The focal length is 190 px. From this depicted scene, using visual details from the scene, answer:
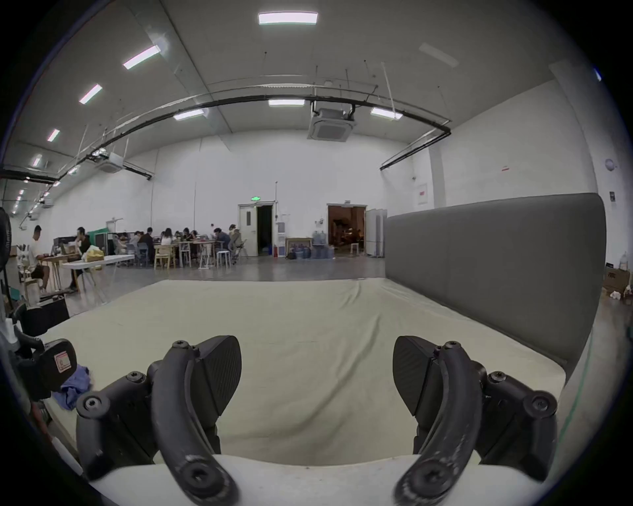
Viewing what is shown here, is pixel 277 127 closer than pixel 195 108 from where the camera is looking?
No

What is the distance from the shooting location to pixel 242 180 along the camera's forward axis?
682.3 cm

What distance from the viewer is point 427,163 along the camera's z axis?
5.922 m

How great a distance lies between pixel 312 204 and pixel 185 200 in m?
5.442

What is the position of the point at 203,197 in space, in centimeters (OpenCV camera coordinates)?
(-464.4, -232.3, 661.7)

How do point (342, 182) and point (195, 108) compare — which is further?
point (342, 182)

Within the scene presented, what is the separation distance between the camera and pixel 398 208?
7.221m

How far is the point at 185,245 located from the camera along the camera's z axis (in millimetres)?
5081

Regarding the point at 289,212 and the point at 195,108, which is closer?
the point at 195,108

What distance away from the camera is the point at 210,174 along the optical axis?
653.6 cm

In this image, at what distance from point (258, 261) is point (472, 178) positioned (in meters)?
8.096

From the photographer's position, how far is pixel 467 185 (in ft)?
15.700

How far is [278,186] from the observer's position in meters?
7.077

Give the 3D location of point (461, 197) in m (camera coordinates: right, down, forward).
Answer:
(5.088, -1.976, 5.145)

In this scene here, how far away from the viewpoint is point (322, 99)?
13.519 feet

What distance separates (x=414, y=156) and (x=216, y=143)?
843.3cm

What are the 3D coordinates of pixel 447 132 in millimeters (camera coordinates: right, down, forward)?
(3627, -3371, 3648)

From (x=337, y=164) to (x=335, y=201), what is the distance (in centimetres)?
153.8

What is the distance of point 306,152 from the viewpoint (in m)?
6.935

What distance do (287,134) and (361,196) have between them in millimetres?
4054

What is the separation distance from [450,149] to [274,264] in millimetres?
7699
